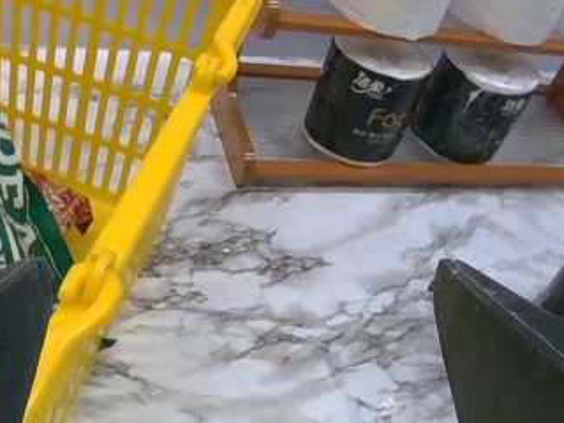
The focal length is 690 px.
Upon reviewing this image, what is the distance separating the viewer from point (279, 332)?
1.790 ft

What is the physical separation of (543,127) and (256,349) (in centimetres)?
54.3

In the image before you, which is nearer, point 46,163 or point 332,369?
point 332,369

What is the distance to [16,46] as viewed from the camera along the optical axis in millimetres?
512

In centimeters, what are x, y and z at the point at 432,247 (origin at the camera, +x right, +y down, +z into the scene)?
(14.4, 3.4, 66.3)

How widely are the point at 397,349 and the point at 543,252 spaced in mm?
232

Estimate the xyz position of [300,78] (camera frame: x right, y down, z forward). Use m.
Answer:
(0.021, -0.153, 0.788)

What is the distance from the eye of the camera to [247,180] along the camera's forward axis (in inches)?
25.40

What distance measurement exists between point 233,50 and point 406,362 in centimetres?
30.8

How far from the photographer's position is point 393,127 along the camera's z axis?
2.161ft

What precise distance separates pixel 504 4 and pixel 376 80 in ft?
0.474

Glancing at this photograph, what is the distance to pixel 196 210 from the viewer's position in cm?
61.7

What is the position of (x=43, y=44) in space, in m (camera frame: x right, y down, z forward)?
(-0.185, -0.129, 0.526)

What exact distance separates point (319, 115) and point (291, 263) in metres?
0.158

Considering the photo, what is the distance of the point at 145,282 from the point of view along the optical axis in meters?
0.546

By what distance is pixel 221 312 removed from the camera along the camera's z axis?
54.5 cm

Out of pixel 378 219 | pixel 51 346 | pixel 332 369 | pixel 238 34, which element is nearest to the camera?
pixel 51 346

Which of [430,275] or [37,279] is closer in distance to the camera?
[37,279]

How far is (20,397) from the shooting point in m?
0.135

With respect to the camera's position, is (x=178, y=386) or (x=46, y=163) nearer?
(x=178, y=386)

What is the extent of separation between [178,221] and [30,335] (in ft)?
1.522

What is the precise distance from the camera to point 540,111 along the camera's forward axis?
909mm

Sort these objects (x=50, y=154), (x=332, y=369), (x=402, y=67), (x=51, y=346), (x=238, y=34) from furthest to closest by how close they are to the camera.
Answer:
(x=402, y=67) → (x=50, y=154) → (x=332, y=369) → (x=238, y=34) → (x=51, y=346)
